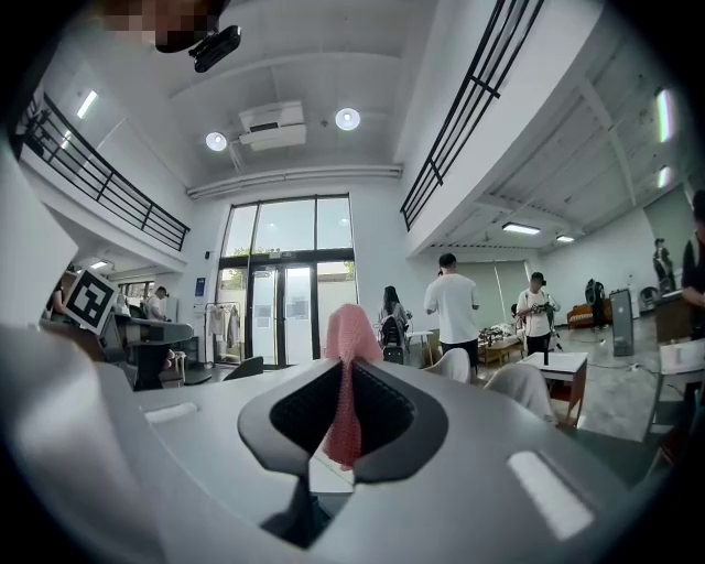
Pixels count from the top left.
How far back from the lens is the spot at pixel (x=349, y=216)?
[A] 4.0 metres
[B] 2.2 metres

A

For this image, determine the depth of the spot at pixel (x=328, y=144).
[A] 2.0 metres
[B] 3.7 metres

B

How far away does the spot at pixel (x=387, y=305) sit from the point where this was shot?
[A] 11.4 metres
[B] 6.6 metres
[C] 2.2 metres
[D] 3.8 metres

C

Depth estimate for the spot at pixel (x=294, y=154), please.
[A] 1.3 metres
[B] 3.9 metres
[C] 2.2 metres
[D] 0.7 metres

B

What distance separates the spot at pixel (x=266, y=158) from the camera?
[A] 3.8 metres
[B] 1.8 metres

A

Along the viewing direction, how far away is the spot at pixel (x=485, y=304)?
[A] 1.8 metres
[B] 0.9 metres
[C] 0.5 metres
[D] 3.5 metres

D

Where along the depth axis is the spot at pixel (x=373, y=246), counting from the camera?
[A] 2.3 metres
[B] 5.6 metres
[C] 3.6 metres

C

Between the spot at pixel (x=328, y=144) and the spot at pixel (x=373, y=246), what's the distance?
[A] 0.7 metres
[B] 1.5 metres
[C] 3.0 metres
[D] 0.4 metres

C

